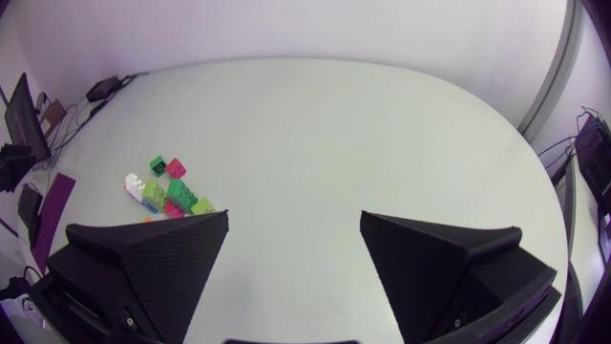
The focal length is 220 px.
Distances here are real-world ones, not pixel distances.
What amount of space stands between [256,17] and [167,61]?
434 mm

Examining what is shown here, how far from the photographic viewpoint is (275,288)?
25.4 centimetres

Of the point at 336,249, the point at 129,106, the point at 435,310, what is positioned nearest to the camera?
the point at 435,310

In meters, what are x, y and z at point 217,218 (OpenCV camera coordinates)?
(-0.039, 0.028, 0.098)

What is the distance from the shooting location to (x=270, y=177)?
36.6 cm

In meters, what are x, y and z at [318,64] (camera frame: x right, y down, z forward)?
(0.061, -0.284, 0.596)

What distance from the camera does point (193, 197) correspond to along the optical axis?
1.051ft

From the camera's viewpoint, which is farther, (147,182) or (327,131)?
(327,131)

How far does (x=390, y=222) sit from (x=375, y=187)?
0.27 metres

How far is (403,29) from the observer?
48.7cm

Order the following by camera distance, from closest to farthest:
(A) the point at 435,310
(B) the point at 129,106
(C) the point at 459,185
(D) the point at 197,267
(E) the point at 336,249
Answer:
(A) the point at 435,310
(D) the point at 197,267
(E) the point at 336,249
(C) the point at 459,185
(B) the point at 129,106

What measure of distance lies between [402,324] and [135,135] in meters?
0.67

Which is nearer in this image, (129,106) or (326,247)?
(326,247)

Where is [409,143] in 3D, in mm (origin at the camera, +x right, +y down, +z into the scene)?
(219, -34, 388)

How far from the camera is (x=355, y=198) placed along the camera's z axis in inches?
12.96

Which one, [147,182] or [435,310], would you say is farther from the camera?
[147,182]

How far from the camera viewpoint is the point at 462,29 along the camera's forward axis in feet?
1.36

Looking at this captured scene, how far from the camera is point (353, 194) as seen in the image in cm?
33.3

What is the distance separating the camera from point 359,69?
569 mm

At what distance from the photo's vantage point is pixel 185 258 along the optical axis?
6.9cm

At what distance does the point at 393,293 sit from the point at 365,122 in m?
0.39

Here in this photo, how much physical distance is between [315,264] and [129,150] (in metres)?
0.53

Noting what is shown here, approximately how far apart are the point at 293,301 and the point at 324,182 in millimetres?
192
